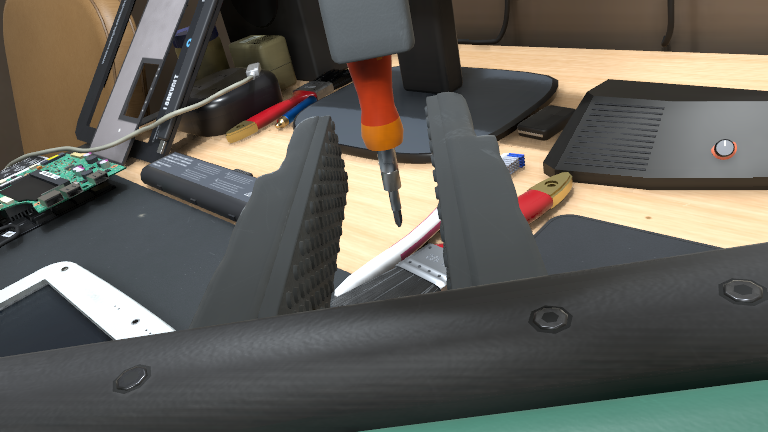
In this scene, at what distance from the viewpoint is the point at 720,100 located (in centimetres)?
37.7

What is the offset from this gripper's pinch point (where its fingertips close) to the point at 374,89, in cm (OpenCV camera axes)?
(-0.4, -1.8, 1.2)

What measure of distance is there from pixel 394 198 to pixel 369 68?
2.00 inches

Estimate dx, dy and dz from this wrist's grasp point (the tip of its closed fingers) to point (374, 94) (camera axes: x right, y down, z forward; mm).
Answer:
(-4, -17, 13)

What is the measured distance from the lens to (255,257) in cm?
11.4

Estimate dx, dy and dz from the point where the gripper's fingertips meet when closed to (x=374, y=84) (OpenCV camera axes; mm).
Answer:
(-4, -20, 11)

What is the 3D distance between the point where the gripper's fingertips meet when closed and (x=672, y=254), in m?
0.221

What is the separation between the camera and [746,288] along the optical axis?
66mm

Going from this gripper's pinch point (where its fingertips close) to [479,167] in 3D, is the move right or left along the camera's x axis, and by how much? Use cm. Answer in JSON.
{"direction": "right", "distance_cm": 2.0}

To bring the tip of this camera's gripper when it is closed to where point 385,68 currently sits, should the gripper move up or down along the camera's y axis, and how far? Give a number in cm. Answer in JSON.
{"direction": "up", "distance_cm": 2.5}

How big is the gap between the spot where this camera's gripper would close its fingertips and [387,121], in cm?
2.0

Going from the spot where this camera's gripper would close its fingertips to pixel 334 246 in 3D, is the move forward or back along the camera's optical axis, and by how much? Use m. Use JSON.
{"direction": "back", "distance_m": 0.034}

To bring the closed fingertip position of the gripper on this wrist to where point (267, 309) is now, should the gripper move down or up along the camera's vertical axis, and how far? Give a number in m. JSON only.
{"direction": "down", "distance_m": 0.038}

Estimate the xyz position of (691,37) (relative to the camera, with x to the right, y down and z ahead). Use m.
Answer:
(0.311, -0.181, 0.613)

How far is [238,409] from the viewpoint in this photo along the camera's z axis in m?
0.066

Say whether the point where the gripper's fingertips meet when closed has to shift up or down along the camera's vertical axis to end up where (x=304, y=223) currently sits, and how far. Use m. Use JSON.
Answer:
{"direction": "down", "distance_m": 0.024}

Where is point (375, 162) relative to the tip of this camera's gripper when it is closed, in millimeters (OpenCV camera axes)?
(-8, -23, 333)

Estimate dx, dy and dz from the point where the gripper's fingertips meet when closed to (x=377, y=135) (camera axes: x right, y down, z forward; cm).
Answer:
(-0.3, -0.5, 1.9)
